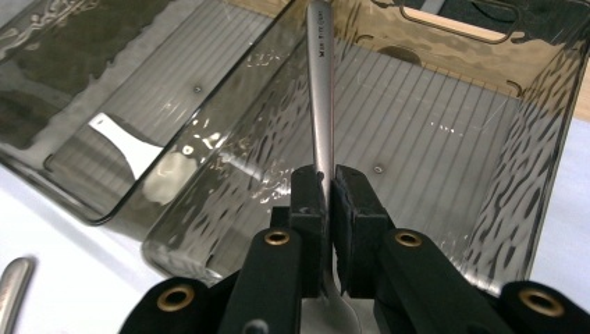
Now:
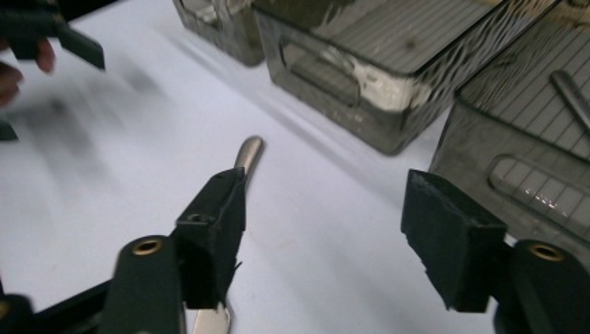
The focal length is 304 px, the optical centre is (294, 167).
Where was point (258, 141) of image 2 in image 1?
[25, 264]
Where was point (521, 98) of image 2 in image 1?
[297, 146]
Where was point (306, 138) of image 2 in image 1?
[82, 244]
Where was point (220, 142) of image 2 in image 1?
out of view
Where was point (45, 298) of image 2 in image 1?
out of view
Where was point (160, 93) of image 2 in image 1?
out of view
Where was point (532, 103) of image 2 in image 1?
[307, 151]
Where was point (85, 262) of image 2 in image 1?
out of view
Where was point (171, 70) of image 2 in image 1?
out of view
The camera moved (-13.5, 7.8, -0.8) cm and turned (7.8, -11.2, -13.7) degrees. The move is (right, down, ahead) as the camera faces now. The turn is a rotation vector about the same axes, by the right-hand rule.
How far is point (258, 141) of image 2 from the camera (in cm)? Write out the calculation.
Same point in image 1: (25, 264)
Lens distortion: small
With the camera's turn undone = (25, 264) rotated by (-7.8, 11.2, 13.7) degrees = (92, 240)
Disparity in x = 92 - 258 = -166 px
Pixels from centre = 92 - 294 = -202 px
Depth = (focal length · move right - pixels from centre · move ahead) / disparity = (304 · (-13.5) - (-202) · (-0.8)) / (-166) = (-4104 - 161.6) / (-166) = -4265.6 / (-166) = 25.7 cm
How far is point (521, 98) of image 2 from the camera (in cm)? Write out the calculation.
Same point in image 1: (297, 146)
Lens distortion: small
With the camera's turn undone = (297, 146) rotated by (-7.8, 11.2, 13.7) degrees = (357, 196)
Disparity in x = 357 - 521 = -164 px
Pixels from centre = 357 - 294 = 63 px
Depth = (focal length · move right - pixels from centre · move ahead) / disparity = (304 · (-13.5) - 63 · (-0.8)) / (-164) = (-4104 - (-50.4)) / (-164) = -4053.6 / (-164) = 24.7 cm
